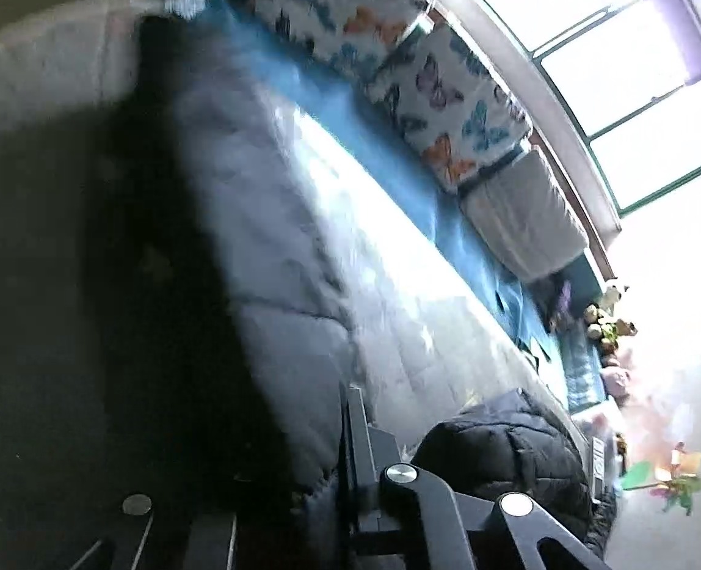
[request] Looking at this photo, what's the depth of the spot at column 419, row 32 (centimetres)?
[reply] 138.8 cm.
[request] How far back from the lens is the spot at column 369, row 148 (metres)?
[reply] 1.291 m.
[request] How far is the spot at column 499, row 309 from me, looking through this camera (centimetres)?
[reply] 155.6 cm.
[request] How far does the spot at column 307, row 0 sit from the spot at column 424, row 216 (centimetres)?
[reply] 105.7 cm.
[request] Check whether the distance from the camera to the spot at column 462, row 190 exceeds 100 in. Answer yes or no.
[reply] No.
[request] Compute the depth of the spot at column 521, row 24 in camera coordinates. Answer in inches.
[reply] 73.6 in.
